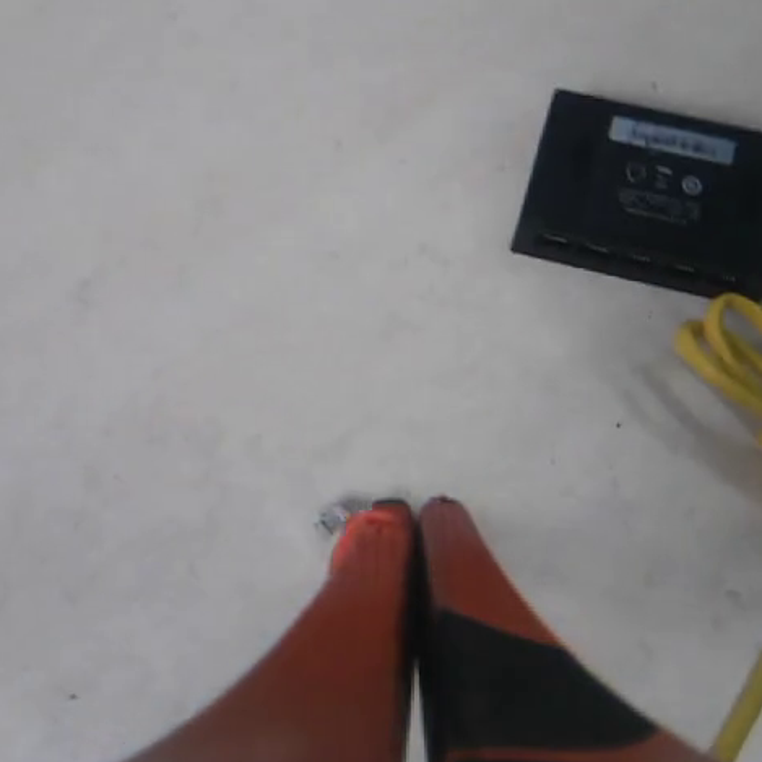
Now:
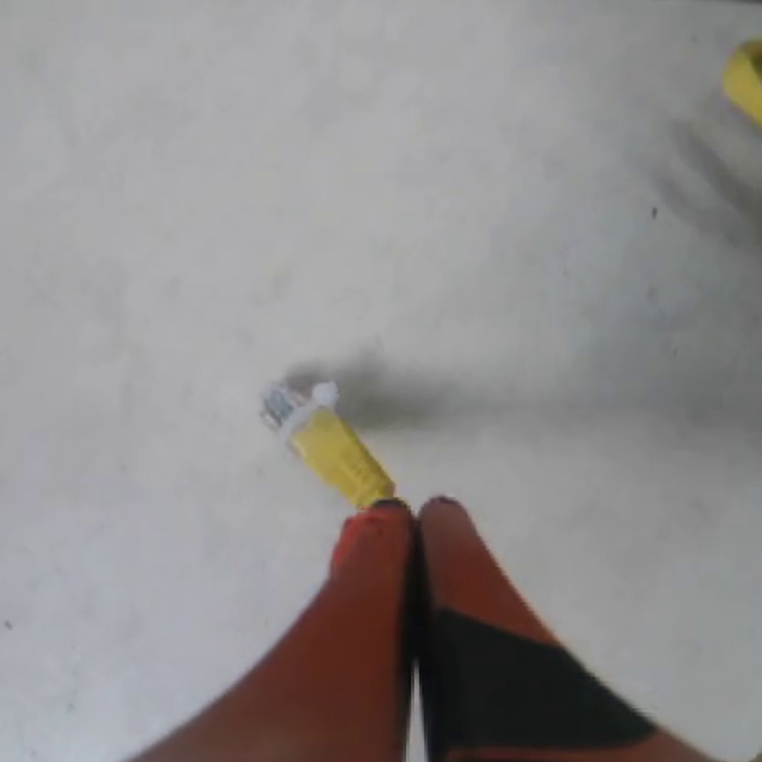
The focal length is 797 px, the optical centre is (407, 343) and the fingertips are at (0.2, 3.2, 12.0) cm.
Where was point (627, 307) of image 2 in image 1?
[596, 491]
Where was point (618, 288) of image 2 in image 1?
[589, 476]
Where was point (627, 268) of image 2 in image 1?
[598, 463]
